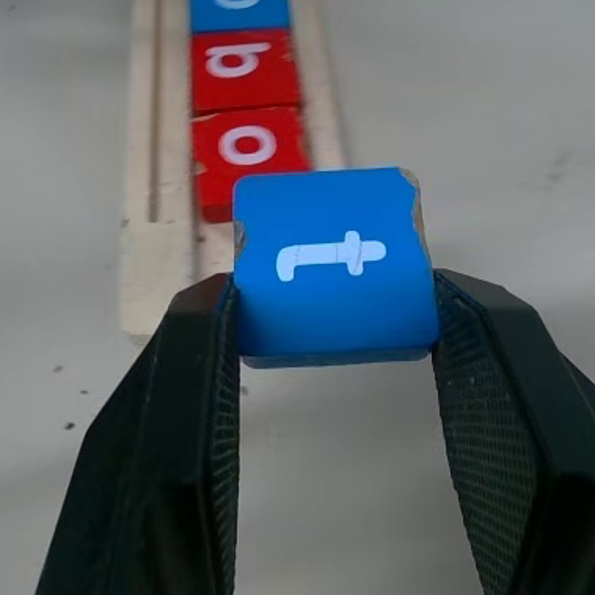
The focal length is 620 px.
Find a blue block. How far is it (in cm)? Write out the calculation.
Pixel: (335, 283)
Edges: (234, 274), (430, 261)
Size in the image = √((430 - 234)² + (274 - 261)²) = 196 px
Actual size ≈ 3.0 cm
Depth = focal length · actual size / size in the image = 620 · 3.0 / 196 = 9.5 cm
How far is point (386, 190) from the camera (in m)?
0.101
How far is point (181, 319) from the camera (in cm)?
7.9
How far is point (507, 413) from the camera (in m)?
0.066
